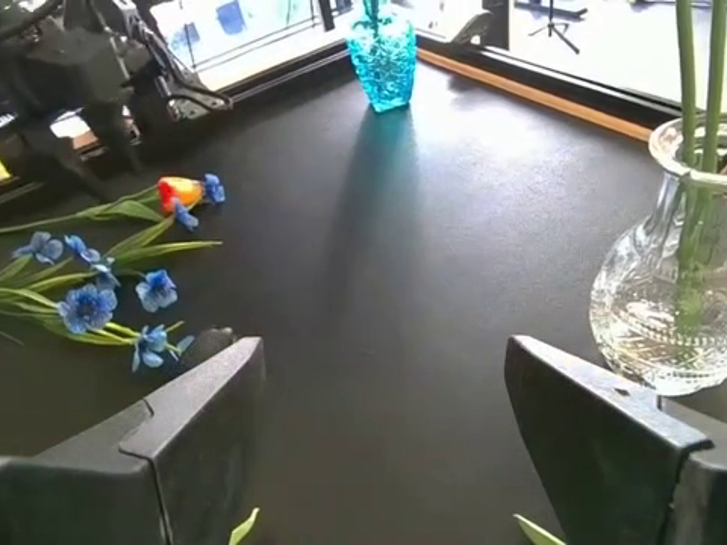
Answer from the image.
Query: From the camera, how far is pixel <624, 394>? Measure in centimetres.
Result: Roughly 7.6cm
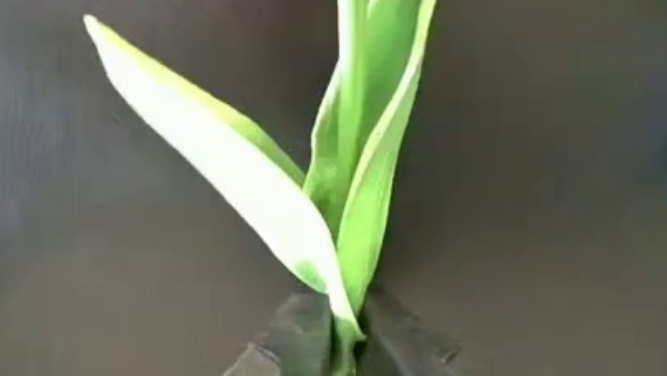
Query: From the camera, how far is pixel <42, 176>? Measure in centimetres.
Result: Roughly 10.2cm
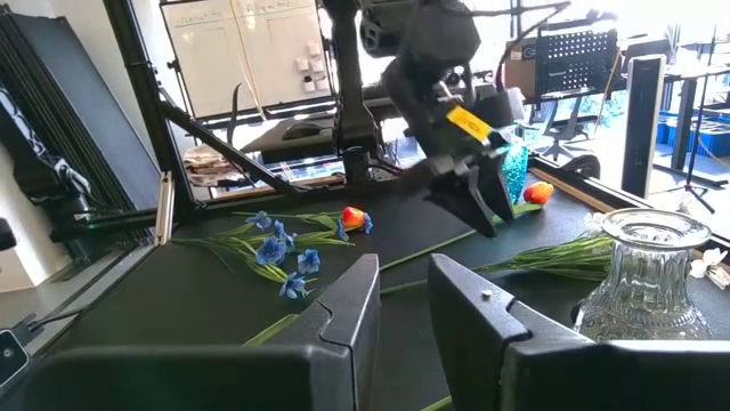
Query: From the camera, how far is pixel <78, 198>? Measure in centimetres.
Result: Roughly 73.6cm
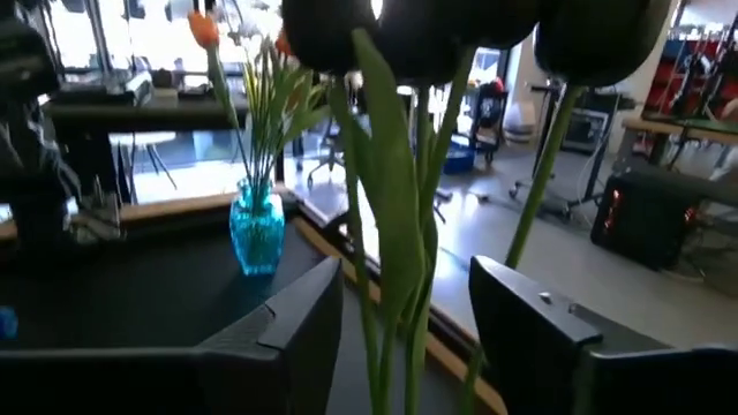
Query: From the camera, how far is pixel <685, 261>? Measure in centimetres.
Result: Roughly 247.6cm
